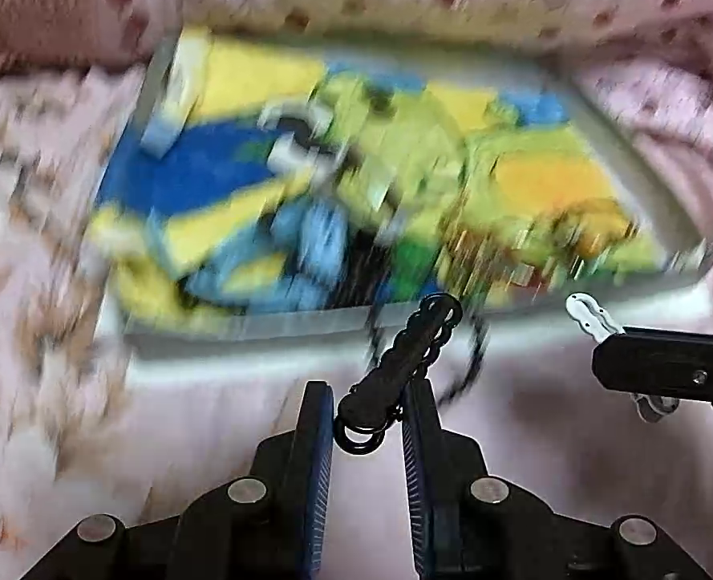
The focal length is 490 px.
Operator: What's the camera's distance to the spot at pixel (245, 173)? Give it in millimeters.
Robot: 283
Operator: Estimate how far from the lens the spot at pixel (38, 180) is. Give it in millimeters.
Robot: 256
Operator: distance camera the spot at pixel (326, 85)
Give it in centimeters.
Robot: 35.3
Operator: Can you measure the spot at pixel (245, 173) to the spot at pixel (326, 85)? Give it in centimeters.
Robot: 12.0
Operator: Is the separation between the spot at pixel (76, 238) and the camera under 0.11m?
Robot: No.
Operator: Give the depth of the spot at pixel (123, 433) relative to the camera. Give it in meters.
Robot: 0.177
